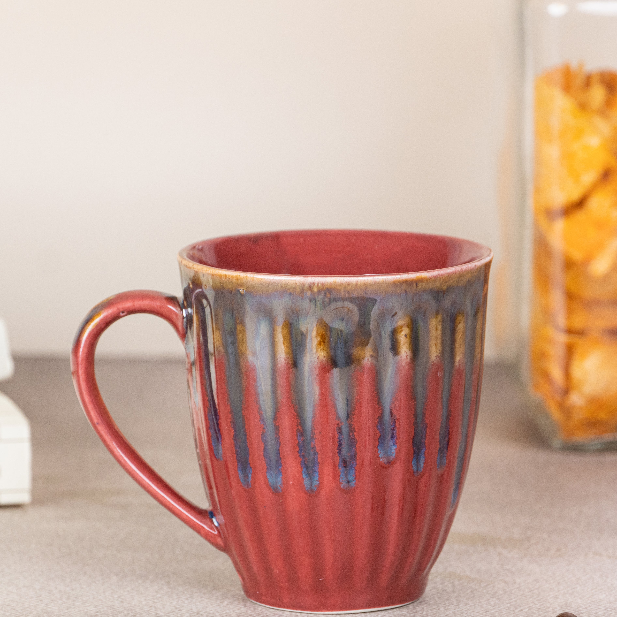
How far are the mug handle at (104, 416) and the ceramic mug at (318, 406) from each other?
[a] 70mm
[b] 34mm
a
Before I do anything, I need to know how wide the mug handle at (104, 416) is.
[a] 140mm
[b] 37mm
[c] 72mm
b
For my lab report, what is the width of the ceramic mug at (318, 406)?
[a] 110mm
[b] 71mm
a
